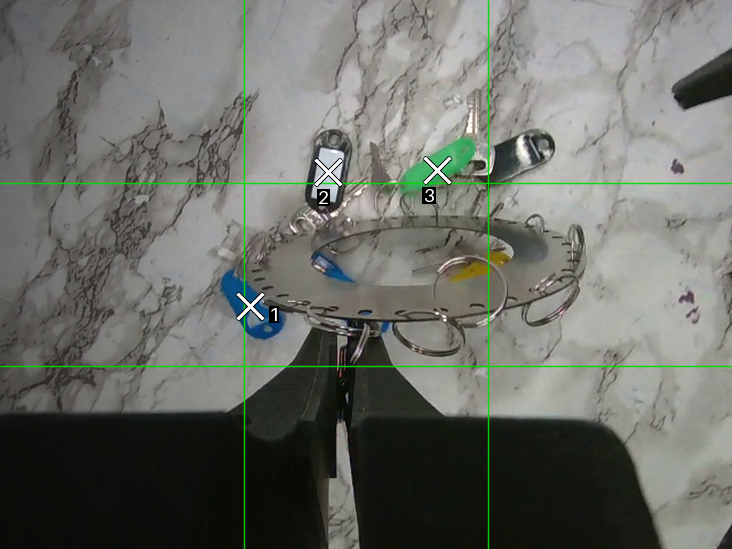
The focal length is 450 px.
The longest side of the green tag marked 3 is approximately 4.7 centimetres.
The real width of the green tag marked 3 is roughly 1.7 centimetres.
